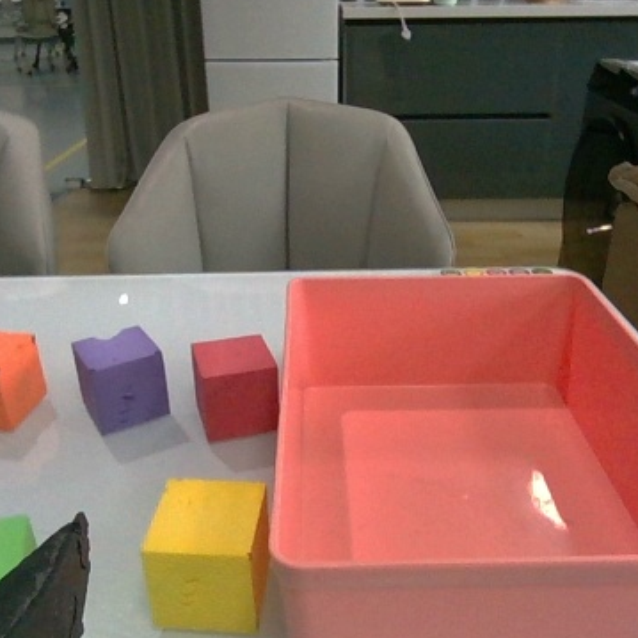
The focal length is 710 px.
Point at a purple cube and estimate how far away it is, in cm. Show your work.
Pixel: (123, 382)
Opposite edges: (112, 337), (135, 425)
Apparent size = √((135 − 112)² + (425 − 337)²) = 91 px
Real size ≈ 7.5 cm
Depth = focal length × real size ÷ apparent size = 710 × 7.5 ÷ 91 = 58.5 cm
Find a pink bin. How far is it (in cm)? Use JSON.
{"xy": [494, 461], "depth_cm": 53.5}
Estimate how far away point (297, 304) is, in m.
0.573
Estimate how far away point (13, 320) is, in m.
0.776
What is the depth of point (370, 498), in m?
0.502
